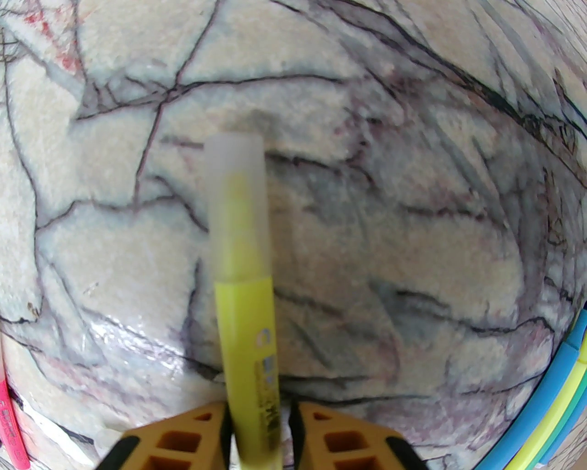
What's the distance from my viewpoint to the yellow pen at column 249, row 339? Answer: Approx. 7.3 cm
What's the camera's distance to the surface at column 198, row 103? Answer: Approx. 8.1 cm
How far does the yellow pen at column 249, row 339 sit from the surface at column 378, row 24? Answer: Approx. 10.2 cm
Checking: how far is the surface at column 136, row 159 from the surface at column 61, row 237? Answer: Approx. 3.9 cm
